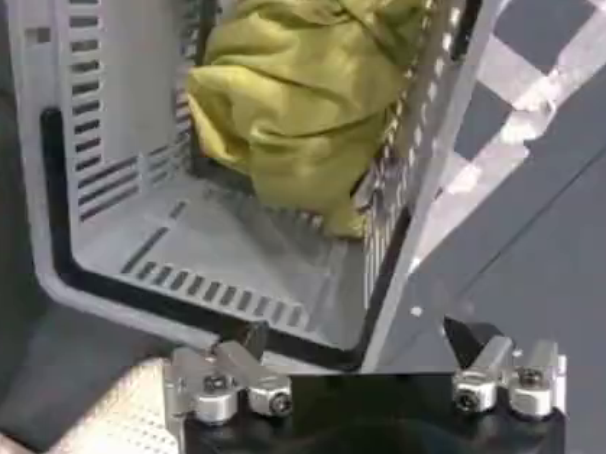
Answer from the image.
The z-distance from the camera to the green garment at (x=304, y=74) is 40.5 cm.
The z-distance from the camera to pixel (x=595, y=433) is 66.7 cm.
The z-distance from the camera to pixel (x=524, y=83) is 46.9 cm.
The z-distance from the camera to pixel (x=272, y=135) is 44.0 cm.
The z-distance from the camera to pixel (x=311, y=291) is 45.8 cm.
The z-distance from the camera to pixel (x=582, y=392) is 63.5 cm.
